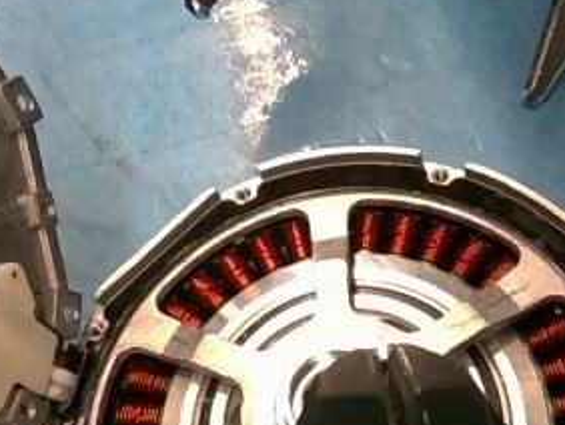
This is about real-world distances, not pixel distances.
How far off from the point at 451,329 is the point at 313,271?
2.4cm

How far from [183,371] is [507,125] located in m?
0.09

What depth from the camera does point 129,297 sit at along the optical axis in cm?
13.0

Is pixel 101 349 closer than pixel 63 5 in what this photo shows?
Yes

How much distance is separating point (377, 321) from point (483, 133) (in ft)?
0.21

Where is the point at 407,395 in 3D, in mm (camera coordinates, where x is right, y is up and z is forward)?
(13, -19, 81)

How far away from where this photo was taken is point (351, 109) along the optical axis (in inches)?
6.91

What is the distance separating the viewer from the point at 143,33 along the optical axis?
0.659ft

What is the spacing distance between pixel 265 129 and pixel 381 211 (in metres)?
0.06

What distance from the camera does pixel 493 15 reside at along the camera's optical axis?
0.18m

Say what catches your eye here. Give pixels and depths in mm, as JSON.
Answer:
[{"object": "spoked rotor", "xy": [327, 281], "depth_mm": 123}]

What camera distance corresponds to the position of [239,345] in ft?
0.39

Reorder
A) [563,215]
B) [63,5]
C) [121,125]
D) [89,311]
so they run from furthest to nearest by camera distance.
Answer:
[63,5]
[121,125]
[89,311]
[563,215]

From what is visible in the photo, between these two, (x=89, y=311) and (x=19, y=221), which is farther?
(x=89, y=311)

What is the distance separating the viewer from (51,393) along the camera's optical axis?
12.1 centimetres

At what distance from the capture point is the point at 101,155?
18.4 centimetres

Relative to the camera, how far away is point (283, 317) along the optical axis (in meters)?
0.12

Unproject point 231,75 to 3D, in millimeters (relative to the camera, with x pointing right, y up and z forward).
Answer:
(-12, 32, 188)
